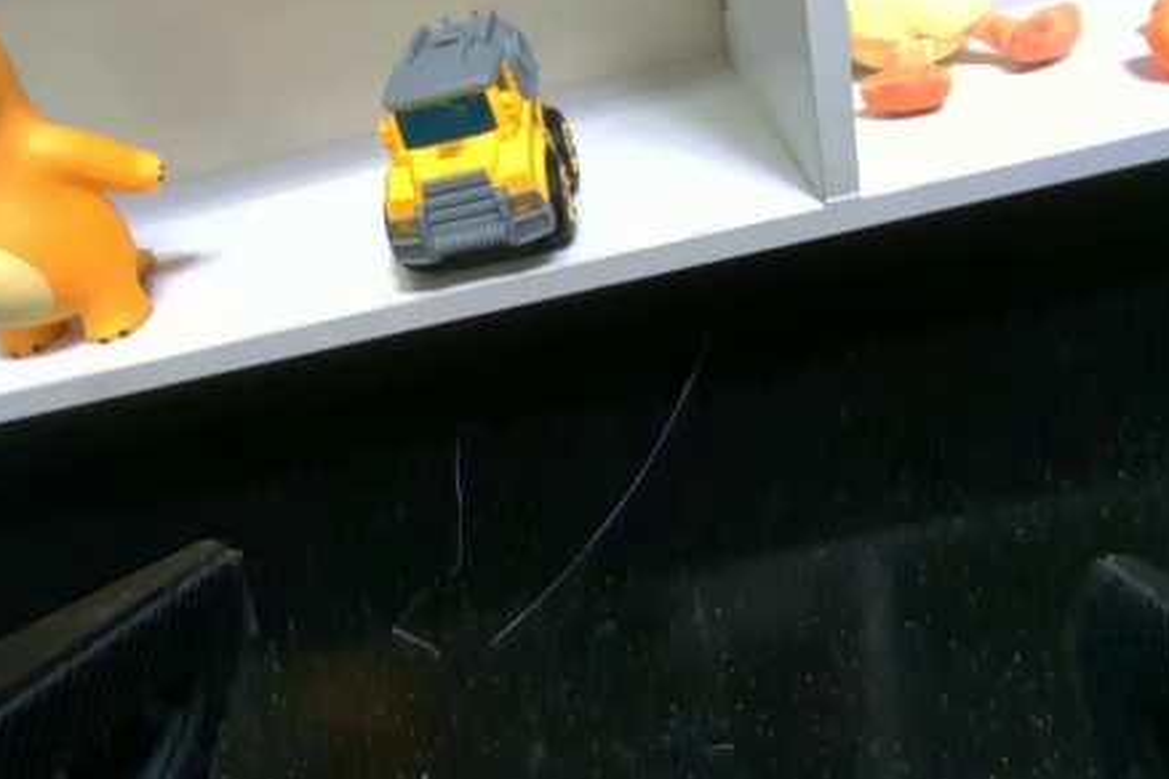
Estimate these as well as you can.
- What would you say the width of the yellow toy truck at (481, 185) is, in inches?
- around 2.7 inches
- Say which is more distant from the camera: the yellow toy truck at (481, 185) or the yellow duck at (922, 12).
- the yellow duck
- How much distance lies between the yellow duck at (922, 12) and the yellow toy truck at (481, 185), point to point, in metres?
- around 0.190 metres
